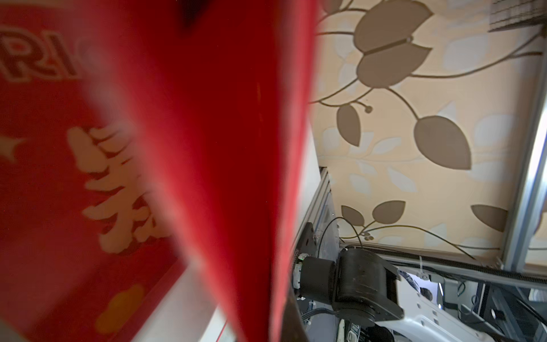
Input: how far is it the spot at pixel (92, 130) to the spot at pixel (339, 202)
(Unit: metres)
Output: 0.611 metres
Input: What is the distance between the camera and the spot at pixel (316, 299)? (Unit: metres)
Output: 0.289 metres or so.
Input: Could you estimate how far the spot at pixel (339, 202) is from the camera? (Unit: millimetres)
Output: It's roughly 611 millimetres from the lens.
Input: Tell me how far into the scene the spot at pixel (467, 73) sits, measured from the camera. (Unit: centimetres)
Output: About 36.6 centimetres from the camera.
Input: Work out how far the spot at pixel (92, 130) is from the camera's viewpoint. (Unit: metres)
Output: That's 0.092 metres.
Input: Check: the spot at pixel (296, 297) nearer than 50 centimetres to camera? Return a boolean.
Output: True
